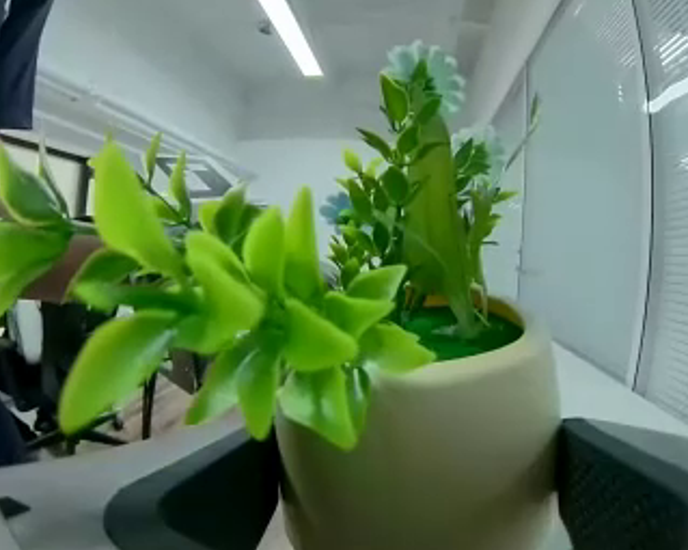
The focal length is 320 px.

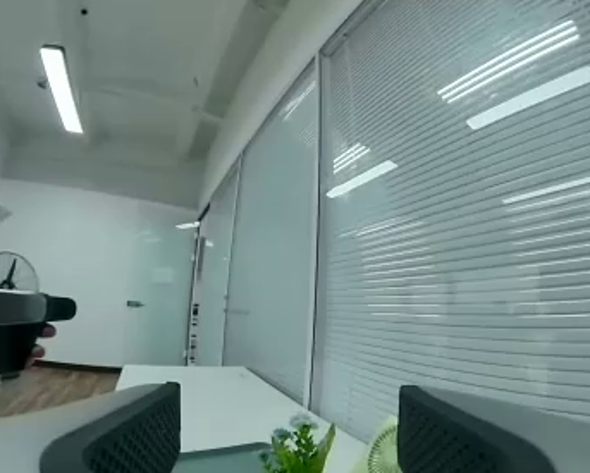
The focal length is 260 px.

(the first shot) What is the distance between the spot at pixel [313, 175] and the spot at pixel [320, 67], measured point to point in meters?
1.05 m
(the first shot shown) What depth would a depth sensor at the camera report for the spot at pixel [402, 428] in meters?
0.07 m
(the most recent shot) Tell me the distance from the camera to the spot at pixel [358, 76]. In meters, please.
0.76 m
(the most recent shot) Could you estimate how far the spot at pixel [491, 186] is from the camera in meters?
0.39 m
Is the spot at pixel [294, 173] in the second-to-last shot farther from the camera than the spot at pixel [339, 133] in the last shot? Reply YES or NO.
YES
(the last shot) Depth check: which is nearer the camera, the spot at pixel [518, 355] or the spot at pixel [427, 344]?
The spot at pixel [518, 355]
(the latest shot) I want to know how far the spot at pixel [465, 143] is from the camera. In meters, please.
0.43 m
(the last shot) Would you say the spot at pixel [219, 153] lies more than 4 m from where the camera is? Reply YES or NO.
NO
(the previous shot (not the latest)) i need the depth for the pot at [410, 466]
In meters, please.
0.07 m
